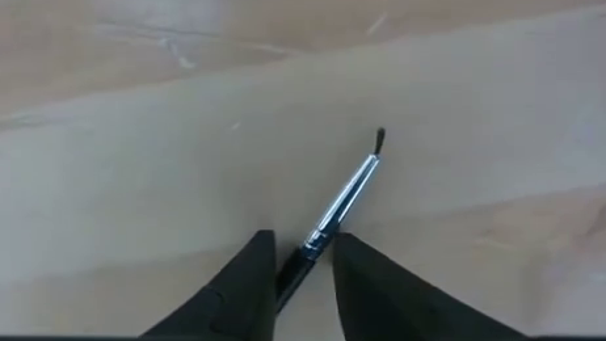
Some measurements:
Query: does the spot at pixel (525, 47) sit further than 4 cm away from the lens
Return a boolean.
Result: True
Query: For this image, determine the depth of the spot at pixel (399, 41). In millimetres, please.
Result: The depth is 102 mm.
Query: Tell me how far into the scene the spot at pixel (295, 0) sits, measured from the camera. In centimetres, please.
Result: Depth: 9.8 cm.
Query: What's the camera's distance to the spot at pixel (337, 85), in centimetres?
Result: 10.3 cm from the camera.
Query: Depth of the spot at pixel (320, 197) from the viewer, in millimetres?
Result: 108 mm or so.
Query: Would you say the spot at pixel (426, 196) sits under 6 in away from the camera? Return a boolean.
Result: True
